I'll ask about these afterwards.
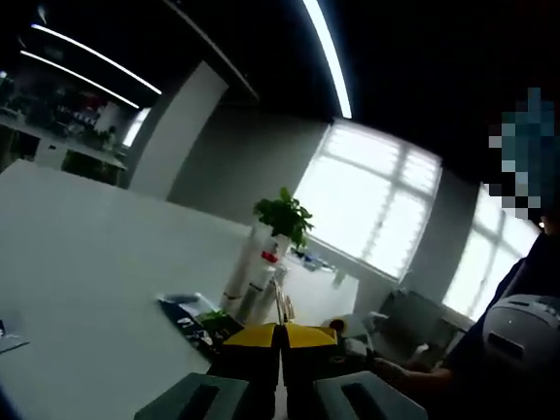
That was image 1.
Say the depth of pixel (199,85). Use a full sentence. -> The distance between the camera and pixel (199,85) comes out to 2.39 m.
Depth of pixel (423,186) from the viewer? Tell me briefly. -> Pixel (423,186) has a depth from the camera of 2.15 m.
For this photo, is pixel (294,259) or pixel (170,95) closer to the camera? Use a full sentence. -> For pixel (294,259) versus pixel (170,95), closer to the camera is pixel (294,259).
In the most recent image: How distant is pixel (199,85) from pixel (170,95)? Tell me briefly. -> Straight-line distance, pixel (170,95) to pixel (199,85): 0.44 m.
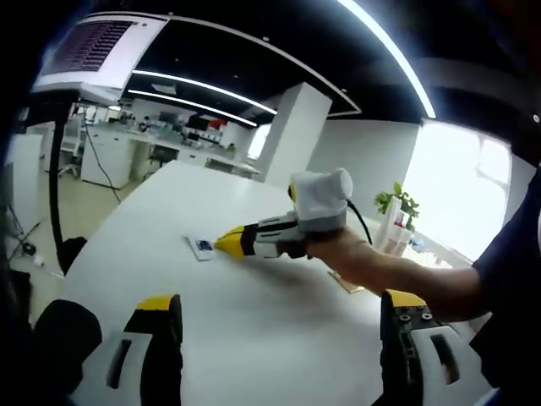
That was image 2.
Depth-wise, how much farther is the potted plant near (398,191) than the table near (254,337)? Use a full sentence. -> From the camera, the potted plant near (398,191) is more distant than the table near (254,337) by 0.94 m.
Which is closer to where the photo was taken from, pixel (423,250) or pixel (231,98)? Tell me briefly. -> Depth-wise, of pixel (423,250) and pixel (231,98), the nearer is pixel (423,250).
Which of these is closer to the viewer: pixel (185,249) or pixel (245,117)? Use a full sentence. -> Out of pixel (185,249) and pixel (245,117), closest to the camera is pixel (185,249).
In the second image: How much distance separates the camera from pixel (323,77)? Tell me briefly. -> The distance from the camera to pixel (323,77) is 2.21 m.
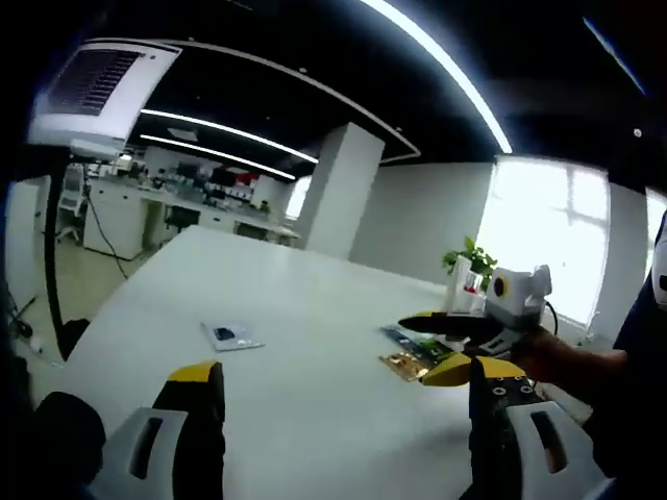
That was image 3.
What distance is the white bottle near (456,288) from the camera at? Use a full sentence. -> Looking through the camera, the white bottle near (456,288) is about 0.41 m away.
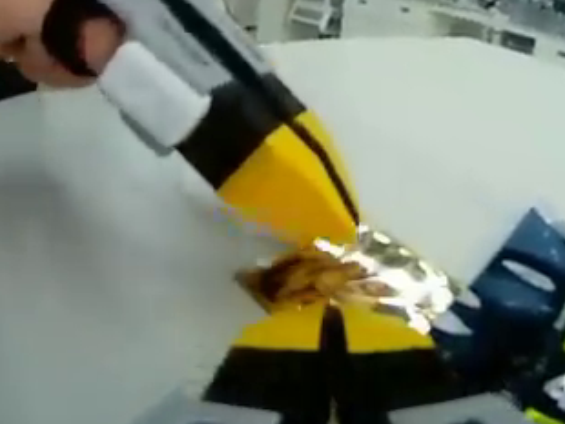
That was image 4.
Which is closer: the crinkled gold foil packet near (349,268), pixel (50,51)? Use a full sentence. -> Of pixel (50,51) and the crinkled gold foil packet near (349,268), the one nearer the lens is pixel (50,51).
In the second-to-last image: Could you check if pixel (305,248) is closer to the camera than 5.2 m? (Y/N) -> Y.
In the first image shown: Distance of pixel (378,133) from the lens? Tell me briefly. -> The photo places pixel (378,133) at a depth of 2.48 m.
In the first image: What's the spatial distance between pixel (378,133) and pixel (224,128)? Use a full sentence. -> A straight line from pixel (378,133) to pixel (224,128) would be 2.54 m long.
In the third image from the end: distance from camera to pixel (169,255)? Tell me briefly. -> Looking through the camera, pixel (169,255) is about 0.18 m away.
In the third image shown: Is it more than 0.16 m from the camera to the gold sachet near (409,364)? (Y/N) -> Y.
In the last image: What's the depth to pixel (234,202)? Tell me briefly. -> Pixel (234,202) sits 0.13 m from the camera.
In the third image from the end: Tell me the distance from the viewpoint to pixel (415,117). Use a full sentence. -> The distance between the camera and pixel (415,117) comes out to 2.00 m.
